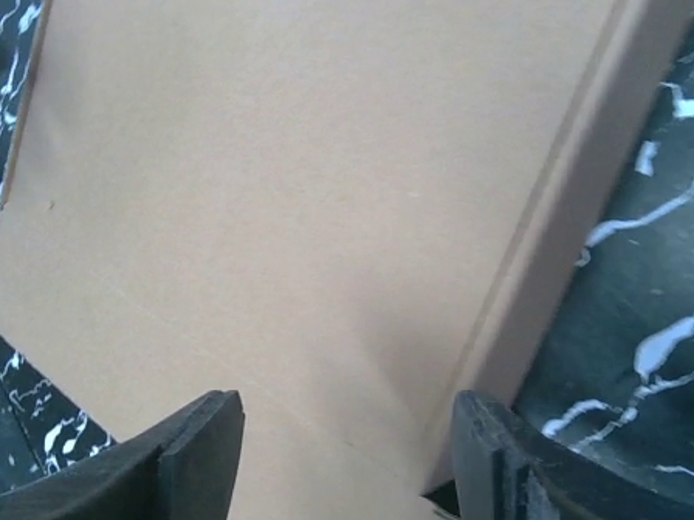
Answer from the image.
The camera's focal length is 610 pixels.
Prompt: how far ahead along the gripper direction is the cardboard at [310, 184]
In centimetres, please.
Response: 8.5 cm in the pointing direction.

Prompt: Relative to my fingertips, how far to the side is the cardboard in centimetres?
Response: Roughly 1.2 cm left for the cardboard.

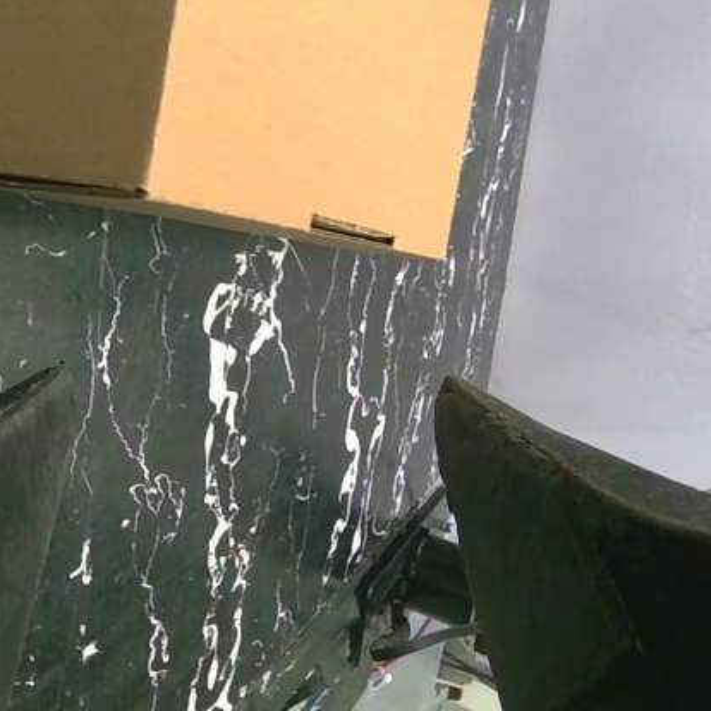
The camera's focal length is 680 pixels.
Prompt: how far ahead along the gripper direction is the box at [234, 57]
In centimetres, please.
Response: 3.5 cm in the pointing direction.

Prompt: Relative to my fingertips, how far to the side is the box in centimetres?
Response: Roughly 0.3 cm left for the box.

